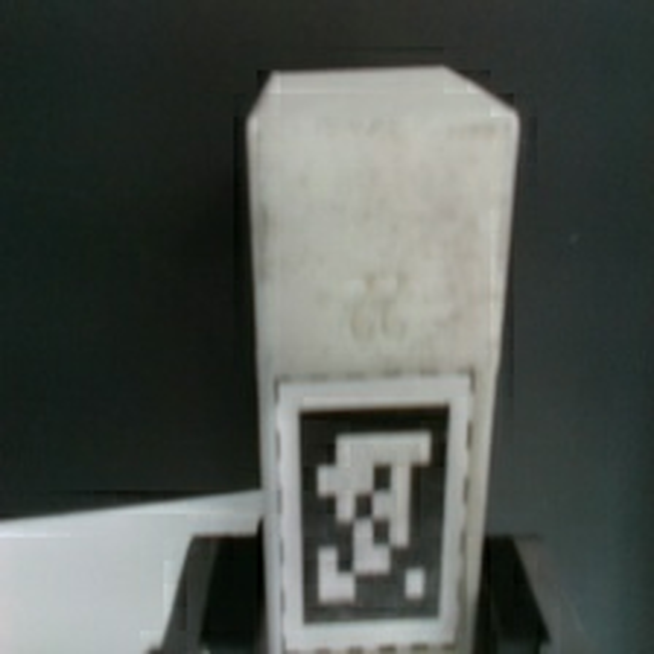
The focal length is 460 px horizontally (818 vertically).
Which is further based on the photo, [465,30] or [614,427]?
[614,427]

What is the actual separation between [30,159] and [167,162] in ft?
0.09

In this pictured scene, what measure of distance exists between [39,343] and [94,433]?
0.02 m

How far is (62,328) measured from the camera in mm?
103

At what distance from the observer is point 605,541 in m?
0.13

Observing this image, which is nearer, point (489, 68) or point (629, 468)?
point (489, 68)

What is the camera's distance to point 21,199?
9.7 cm

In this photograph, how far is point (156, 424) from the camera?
11.0 cm

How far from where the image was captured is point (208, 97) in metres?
0.10

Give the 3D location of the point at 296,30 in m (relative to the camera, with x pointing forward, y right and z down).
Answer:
(0.097, -0.007, -0.035)

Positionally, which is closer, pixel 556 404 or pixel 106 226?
pixel 106 226

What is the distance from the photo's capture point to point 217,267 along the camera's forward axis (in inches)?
4.12

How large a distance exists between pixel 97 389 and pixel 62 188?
0.086ft

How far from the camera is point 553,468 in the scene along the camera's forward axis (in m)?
0.12

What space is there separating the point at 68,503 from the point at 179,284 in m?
0.04

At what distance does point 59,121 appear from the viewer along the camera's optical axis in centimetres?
9.5

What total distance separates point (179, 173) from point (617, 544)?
0.429ft

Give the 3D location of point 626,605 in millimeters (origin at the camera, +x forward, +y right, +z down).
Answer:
(137, 87, 47)

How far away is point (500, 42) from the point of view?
4.03 inches

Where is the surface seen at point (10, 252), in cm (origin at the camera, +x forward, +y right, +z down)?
(9.9, -6.9, -0.8)

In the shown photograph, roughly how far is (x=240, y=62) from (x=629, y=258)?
9.8cm
